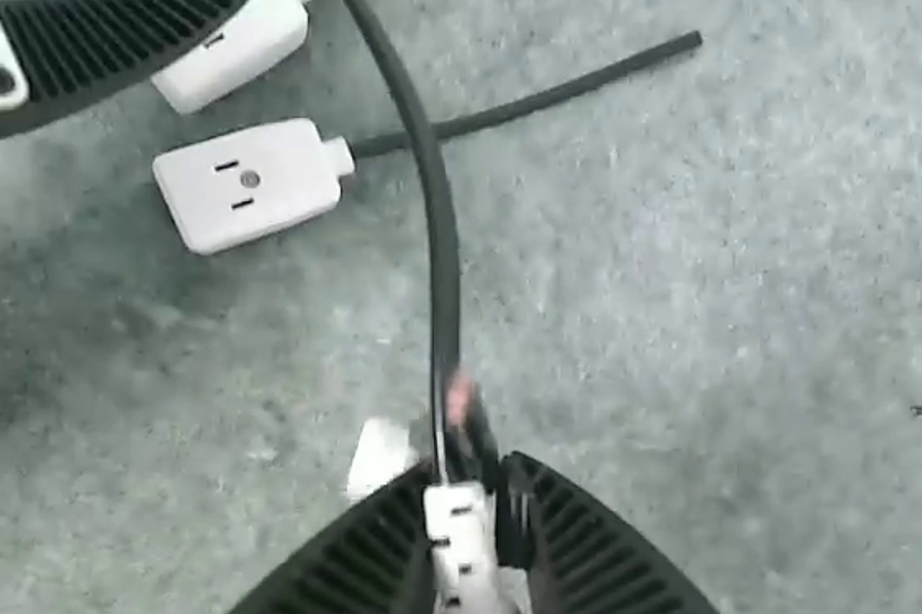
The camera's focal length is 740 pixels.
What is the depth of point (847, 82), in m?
0.28
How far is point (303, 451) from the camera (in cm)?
25.0
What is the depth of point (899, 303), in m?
0.29
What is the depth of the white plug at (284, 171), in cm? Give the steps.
Physical size ≈ 5.5 cm
Edges: (171, 209), (348, 150)
Size in the image = √((348 − 171)² + (209 − 150)²) = 187 px
Distance from the camera = focal length × physical size ÷ size in the image = 740 × 5.5 ÷ 187 = 21.8 cm
